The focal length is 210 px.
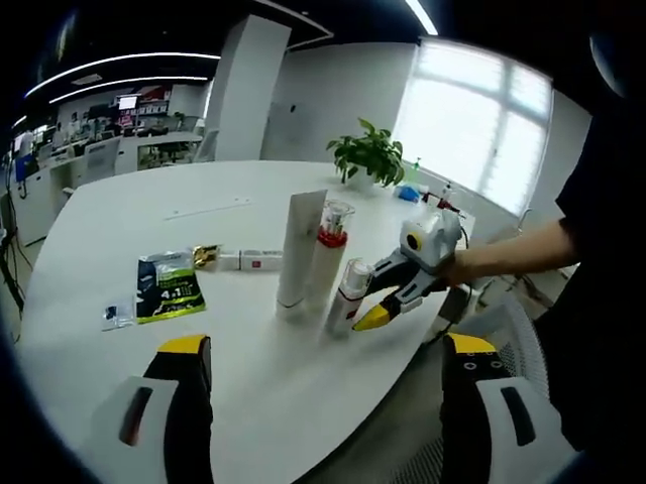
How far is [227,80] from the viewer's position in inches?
78.19

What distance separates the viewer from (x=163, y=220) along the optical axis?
0.421 m

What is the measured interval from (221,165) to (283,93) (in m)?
3.260

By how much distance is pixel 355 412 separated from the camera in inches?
7.48

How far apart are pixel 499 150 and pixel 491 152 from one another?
10.5cm

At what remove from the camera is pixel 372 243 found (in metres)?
0.580

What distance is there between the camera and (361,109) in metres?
2.429

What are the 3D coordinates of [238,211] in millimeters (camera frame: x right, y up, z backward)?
(-248, 86, -558)

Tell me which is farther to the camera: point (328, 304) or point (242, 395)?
point (328, 304)

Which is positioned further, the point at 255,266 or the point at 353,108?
the point at 353,108

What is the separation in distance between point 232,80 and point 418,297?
3.143 meters

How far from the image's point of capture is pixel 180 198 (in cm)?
54.5

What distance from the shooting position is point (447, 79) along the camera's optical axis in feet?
5.355

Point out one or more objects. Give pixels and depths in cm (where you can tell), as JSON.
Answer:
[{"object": "white table", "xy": [121, 212]}, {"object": "green packet", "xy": [169, 287], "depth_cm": 26.8}, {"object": "small pouch", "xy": [116, 315]}, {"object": "potted plant", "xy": [368, 156], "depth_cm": 90.3}, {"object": "clear cap", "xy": [336, 218]}, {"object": "small white box", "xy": [252, 260], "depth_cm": 35.8}]

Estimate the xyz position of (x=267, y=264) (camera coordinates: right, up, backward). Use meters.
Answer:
(-0.107, -0.041, -0.373)

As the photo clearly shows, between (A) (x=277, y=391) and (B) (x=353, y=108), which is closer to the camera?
(A) (x=277, y=391)

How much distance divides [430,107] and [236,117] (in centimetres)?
250.8

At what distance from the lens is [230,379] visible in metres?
0.192
